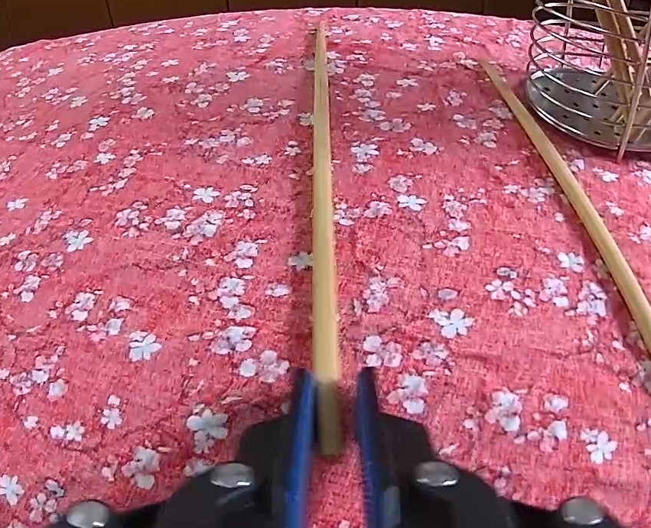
Could you estimate how far point (333,221) is from the camera? Reply in plain English. Answer: In camera coordinates, point (333,221) has a depth of 171 mm.
How far away from the viewer does point (345,37) sit? Reply in plain English. Answer: The camera is separated from point (345,37) by 276 mm.
In this photo, does point (148,349) lie less than 200 mm from the point the shot was taken from? Write 1 for yes and 0 for no. Answer: 1
So how far away from us is point (364,348) in this picture? Reply in plain English. Answer: Along the camera's viewing axis, point (364,348) is 139 mm out.
